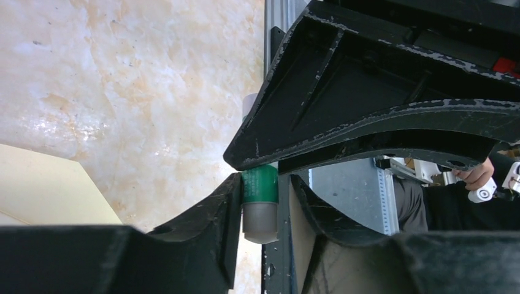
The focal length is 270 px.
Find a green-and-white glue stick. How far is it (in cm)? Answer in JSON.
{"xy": [259, 177], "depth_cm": 13.0}
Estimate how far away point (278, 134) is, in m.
0.124
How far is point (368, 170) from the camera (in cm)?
73.3
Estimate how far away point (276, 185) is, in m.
0.134
